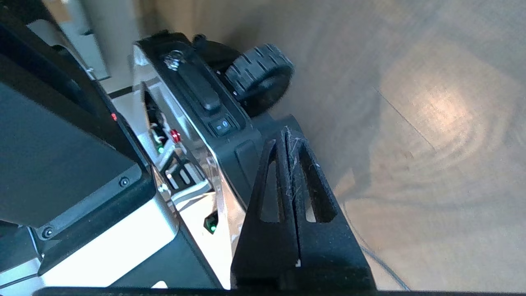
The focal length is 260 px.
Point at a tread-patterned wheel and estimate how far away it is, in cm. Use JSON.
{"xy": [260, 71], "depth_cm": 43.9}
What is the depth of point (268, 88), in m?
0.466
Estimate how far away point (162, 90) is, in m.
0.427
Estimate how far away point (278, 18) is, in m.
0.481
